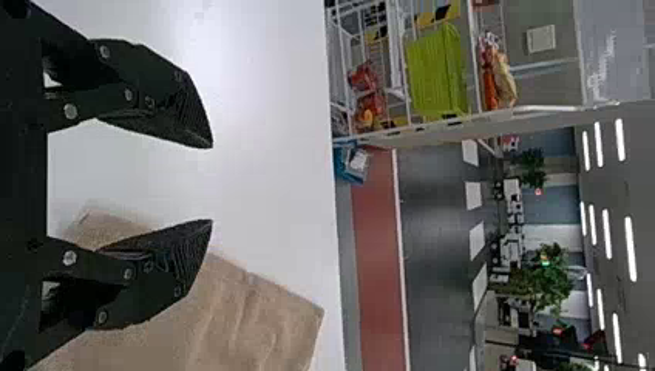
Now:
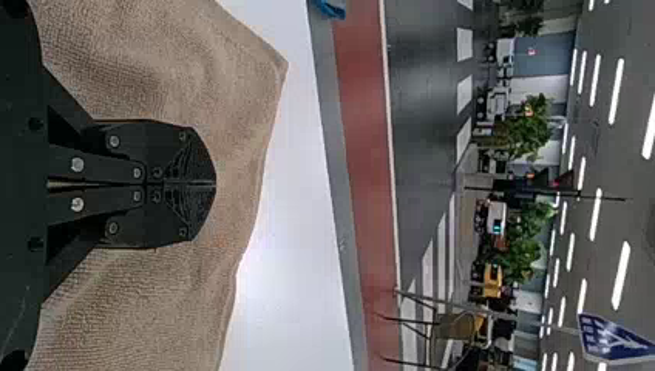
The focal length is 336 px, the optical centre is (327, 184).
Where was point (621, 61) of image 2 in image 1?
[628, 218]
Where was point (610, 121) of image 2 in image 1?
[632, 277]
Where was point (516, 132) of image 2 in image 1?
[535, 281]
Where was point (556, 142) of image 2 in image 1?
[581, 293]
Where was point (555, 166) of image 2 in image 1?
[584, 320]
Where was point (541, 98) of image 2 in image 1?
[556, 247]
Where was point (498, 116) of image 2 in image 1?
[513, 263]
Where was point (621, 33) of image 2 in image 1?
[621, 193]
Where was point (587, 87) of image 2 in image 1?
[601, 239]
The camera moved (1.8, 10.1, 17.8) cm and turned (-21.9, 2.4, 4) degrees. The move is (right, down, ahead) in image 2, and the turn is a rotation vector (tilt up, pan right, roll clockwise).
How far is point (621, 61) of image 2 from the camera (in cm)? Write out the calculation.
Match in image 1: (628, 218)
Lens distortion: small
With the camera's turn undone = (628, 218) rotated by (21.9, -2.4, -4) degrees = (614, 67)
Disparity in x = 614 - 621 = -7 px, too small to triangulate
Estimated depth: about 634.9 cm
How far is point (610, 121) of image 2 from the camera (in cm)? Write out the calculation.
Match in image 1: (632, 277)
Lens distortion: small
With the camera's turn undone = (632, 277) rotated by (21.9, -2.4, -4) degrees = (603, 125)
Disparity in x = 603 - 610 = -7 px, too small to triangulate
Estimated depth: about 668.5 cm
